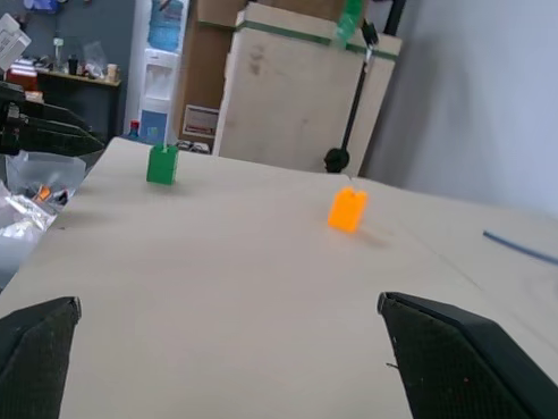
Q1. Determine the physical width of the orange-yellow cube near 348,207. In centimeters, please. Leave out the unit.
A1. 3.3

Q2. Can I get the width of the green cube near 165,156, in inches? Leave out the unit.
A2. 1.4

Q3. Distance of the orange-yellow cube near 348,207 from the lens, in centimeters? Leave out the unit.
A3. 50.2

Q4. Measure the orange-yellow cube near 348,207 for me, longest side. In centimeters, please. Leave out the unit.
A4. 4.9

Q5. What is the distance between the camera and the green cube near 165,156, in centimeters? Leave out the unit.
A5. 53.9

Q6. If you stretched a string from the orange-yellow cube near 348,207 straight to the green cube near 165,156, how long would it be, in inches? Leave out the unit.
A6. 8.8

